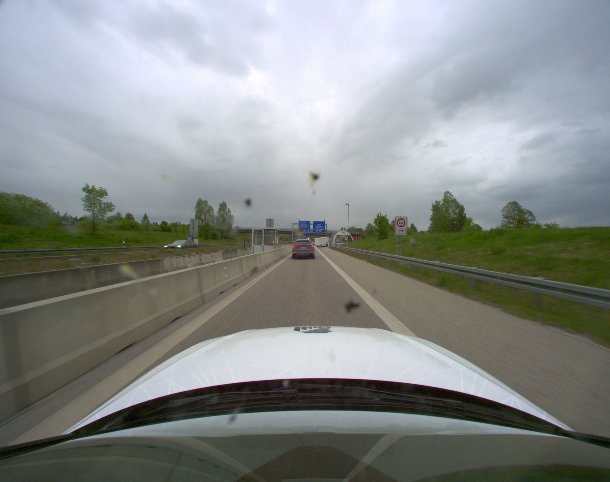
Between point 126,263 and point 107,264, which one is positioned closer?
point 107,264

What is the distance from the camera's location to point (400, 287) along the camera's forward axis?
7.39 metres

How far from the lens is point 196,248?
1592 centimetres

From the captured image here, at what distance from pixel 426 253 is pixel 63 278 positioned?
20093mm

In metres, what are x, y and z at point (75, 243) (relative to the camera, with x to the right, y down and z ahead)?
(-26.74, 0.42, 26.09)

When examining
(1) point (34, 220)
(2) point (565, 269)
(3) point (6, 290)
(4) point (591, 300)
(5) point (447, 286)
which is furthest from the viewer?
(1) point (34, 220)

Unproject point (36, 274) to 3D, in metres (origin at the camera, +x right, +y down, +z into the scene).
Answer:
(-6.56, 0.83, 5.48)

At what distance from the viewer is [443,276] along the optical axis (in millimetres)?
7504

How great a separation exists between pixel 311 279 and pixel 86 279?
6968 mm

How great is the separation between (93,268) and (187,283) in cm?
423

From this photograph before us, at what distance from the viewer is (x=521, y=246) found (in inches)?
485

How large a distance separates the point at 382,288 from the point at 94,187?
40141 millimetres

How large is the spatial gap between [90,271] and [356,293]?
7919mm

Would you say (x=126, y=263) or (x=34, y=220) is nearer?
(x=126, y=263)

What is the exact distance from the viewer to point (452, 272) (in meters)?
7.40

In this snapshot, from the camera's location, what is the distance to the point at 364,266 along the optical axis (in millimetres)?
13759

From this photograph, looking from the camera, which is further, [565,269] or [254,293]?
[565,269]

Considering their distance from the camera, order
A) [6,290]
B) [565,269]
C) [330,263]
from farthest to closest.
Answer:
1. [330,263]
2. [565,269]
3. [6,290]

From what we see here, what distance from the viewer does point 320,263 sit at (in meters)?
15.4

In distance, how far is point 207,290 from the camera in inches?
235

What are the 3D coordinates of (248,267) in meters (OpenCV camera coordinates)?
(-2.69, 1.20, 10.03)

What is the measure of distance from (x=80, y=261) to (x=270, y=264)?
30.1 feet

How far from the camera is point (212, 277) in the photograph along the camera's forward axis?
6.44 m
